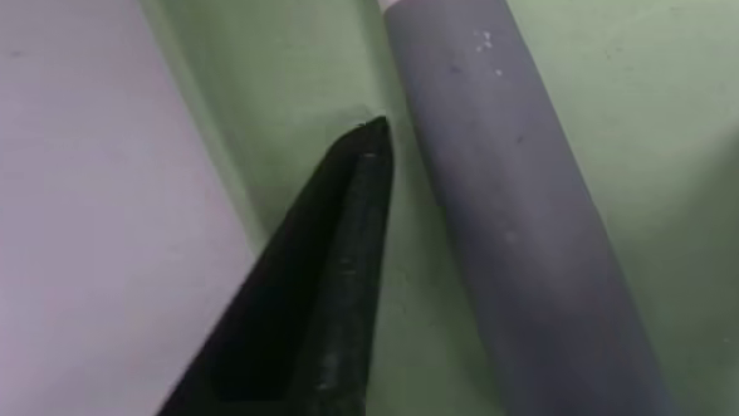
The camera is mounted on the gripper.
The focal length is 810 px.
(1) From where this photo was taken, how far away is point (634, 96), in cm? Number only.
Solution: 11.9
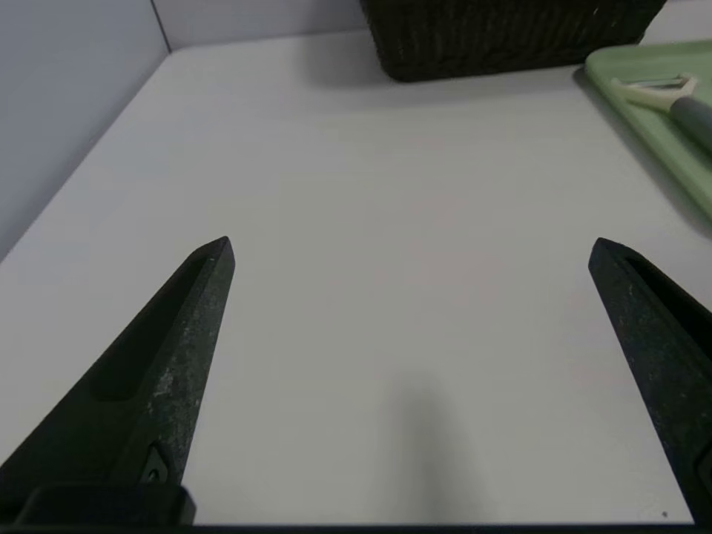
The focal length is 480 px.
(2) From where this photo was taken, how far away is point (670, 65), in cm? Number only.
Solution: 40.6
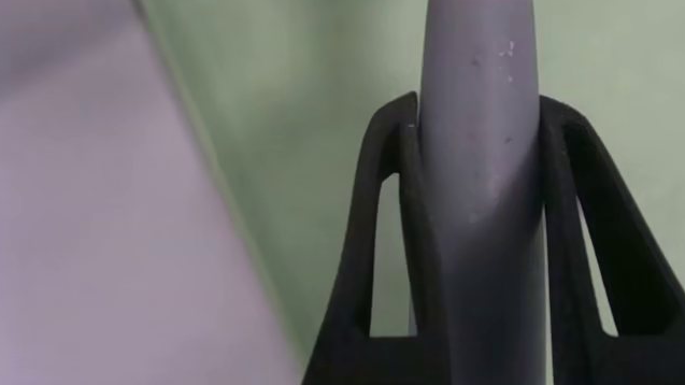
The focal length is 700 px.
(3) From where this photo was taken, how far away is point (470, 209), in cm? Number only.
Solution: 11.2
